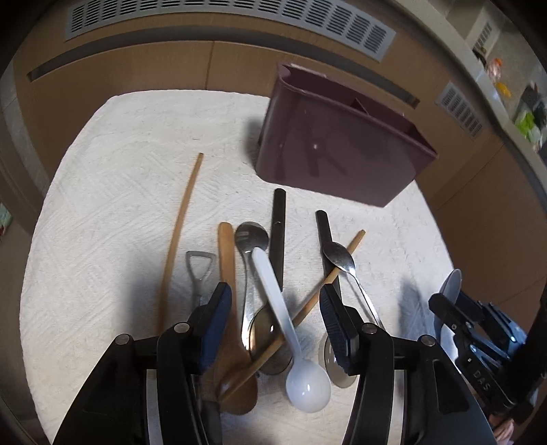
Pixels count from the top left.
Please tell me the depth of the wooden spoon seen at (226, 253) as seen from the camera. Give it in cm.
15.8
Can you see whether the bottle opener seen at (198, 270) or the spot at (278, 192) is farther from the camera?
spot at (278, 192)
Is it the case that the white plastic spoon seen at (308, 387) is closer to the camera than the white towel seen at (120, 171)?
yes
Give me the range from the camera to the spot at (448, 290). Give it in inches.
5.6
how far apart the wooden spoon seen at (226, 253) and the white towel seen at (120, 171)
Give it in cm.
14.7
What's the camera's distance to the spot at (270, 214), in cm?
19.6
